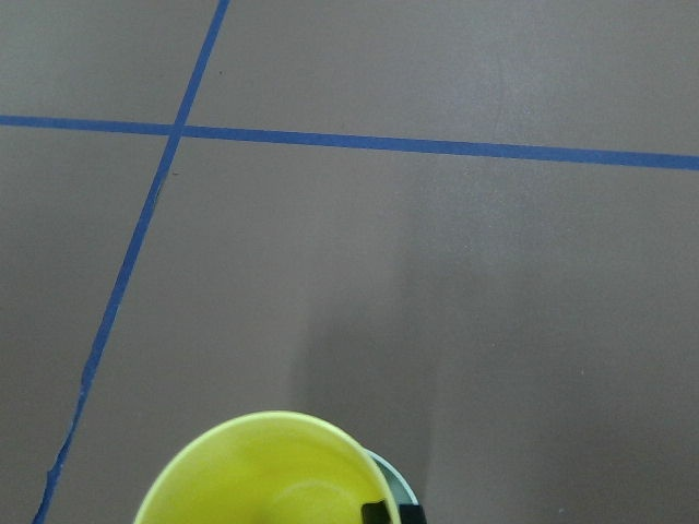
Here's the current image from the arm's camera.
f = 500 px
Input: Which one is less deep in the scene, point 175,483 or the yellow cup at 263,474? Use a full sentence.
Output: Looking at point 175,483 and the yellow cup at 263,474, the camera sits closer to point 175,483.
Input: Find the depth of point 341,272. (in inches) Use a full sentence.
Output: Point 341,272 sits 13.1 in from the camera.
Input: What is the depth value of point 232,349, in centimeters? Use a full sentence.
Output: Seen from the camera, point 232,349 lies at a depth of 32.8 cm.
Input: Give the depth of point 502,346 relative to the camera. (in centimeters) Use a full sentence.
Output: From the viewpoint of this photo, point 502,346 is 29.8 cm away.
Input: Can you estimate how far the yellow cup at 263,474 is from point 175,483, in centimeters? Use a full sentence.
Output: Point 175,483 and the yellow cup at 263,474 are 4.4 cm apart.
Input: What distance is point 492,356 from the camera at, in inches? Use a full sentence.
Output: From the viewpoint of this photo, point 492,356 is 11.7 in away.
